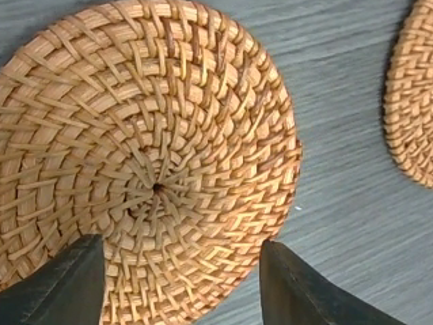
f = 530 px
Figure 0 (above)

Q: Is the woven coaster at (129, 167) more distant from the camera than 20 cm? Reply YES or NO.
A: NO
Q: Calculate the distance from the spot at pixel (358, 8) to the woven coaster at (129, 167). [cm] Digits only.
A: 9.2
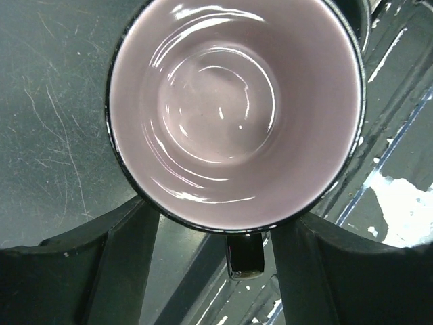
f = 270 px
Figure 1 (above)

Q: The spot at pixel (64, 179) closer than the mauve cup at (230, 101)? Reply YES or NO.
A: NO
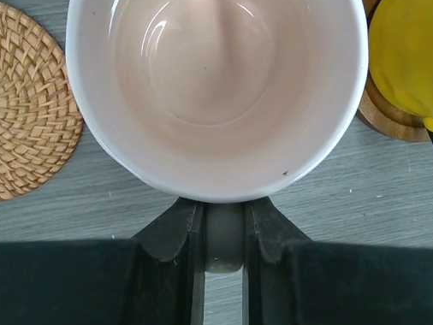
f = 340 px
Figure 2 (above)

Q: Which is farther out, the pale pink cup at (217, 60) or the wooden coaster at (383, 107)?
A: wooden coaster
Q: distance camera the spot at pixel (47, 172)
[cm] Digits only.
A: 18.8
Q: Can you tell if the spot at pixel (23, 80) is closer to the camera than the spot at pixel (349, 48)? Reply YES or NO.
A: NO
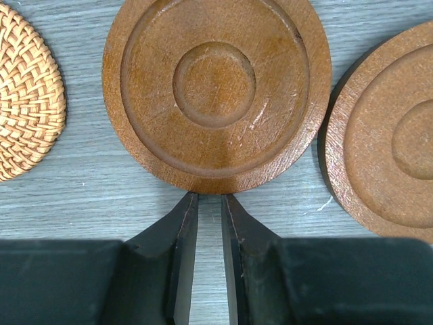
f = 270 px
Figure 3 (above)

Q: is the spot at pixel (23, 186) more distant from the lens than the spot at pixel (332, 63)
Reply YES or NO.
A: YES
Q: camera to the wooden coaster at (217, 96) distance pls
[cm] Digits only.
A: 13.2
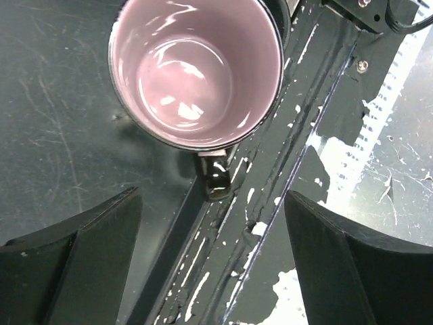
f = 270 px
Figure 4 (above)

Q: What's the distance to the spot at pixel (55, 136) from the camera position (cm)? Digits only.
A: 19.6
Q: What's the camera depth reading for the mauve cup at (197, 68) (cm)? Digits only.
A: 19.4
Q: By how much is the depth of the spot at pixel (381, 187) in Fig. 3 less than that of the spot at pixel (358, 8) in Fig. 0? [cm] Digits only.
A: 4.3
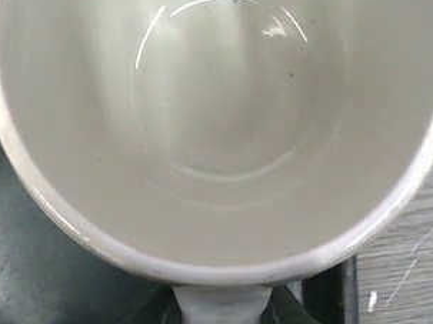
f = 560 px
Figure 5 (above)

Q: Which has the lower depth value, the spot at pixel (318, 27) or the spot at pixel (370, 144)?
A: spot at pixel (370, 144)
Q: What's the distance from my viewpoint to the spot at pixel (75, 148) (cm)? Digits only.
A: 12.0
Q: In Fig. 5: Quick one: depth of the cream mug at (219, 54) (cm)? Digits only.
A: 15.6
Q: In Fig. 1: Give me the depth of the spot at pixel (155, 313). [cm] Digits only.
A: 20.1
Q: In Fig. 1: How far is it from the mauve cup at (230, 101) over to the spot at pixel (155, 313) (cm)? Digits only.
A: 17.3
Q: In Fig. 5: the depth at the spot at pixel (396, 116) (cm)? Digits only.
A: 11.2
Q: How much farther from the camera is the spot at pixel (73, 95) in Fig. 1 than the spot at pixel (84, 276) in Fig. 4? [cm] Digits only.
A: 7.6
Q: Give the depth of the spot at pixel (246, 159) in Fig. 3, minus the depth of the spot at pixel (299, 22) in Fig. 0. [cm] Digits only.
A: -3.2
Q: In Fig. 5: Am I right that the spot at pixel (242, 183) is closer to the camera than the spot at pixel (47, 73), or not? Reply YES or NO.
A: NO
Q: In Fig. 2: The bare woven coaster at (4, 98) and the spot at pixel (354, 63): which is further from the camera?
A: bare woven coaster at (4, 98)
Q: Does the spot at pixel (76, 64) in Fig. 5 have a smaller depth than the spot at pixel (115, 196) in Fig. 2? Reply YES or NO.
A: YES
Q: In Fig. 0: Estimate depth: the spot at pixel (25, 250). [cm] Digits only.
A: 13.9
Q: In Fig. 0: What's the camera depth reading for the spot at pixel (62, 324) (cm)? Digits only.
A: 9.6
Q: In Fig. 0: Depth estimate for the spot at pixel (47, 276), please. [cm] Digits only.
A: 10.6
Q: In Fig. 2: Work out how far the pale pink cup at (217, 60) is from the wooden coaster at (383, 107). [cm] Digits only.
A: 12.0
